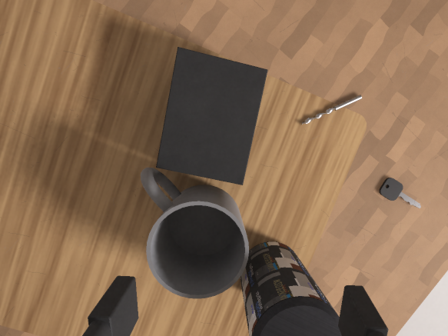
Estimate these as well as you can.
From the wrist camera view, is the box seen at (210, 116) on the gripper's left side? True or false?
True
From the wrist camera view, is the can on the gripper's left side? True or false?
False
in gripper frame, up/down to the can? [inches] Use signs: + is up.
-1.8
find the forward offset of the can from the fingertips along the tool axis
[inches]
1.9
